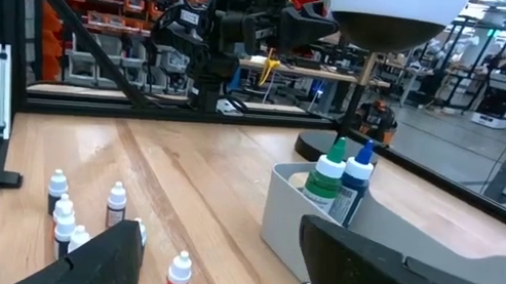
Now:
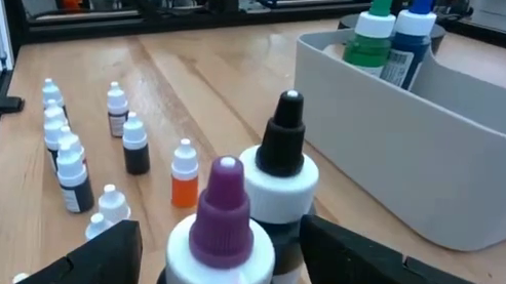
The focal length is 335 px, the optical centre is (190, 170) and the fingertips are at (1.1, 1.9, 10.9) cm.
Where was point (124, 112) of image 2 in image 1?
[122, 208]
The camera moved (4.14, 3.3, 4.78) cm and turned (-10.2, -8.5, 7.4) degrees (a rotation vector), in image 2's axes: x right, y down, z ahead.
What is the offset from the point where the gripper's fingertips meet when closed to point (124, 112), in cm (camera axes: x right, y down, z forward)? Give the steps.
In image 1: (122, 208)
Lens distortion: small
Corrected for the turn = (122, 208) rotated by (10.2, 8.5, -7.4) degrees = (174, 153)
Shift in x = 174 - 124 = 50 px
Pixels from centre = 174 - 190 = -16 px
Depth = (focal length × move right - pixels from centre × move ahead) / shift = (335 × 4.14 - (-16) × 4.78) / 50 = (1386.9 - (-76.48)) / 50 = 1463.38 / 50 = 29.3 cm
Right of the camera = (x - centre x) × depth / focal length = (124 - 190) × 29.3 / 335 = -5.8 cm
Down from the camera = (y - centre y) × depth / focal length = (112 - 170) × 29.3 / 335 = -5.1 cm
From the fingertips = (right, down, depth) - fingertips = (-5.8, -5.1, 29.3) - (1.1, 1.9, 10.9) = (-6.9, -7.0, 18.4) cm
Between the fingers? no
